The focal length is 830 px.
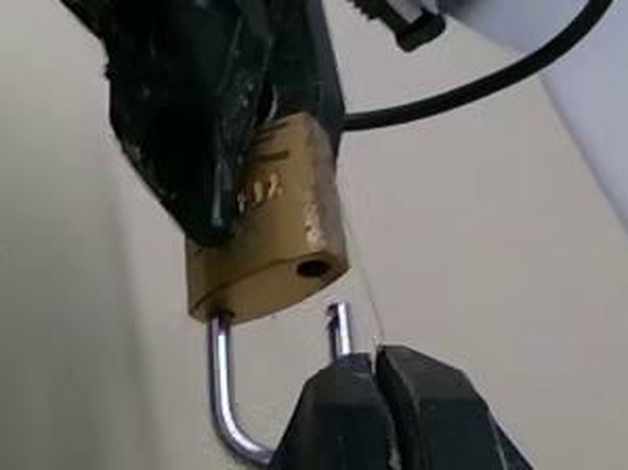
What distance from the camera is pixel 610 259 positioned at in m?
0.695

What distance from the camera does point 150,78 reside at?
4.70 inches

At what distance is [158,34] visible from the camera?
12.0cm

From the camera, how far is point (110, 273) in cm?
32.3

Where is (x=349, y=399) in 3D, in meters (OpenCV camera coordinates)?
(0.003, 0.015, 0.077)

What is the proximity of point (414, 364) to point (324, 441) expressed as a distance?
0.067 feet

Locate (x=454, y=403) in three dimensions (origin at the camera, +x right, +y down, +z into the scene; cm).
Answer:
(1.3, 1.6, 7.6)

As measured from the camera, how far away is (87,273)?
31.6 cm

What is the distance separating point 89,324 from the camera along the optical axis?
30.2 cm

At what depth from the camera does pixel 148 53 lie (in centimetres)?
12.0

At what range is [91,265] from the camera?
0.319 metres
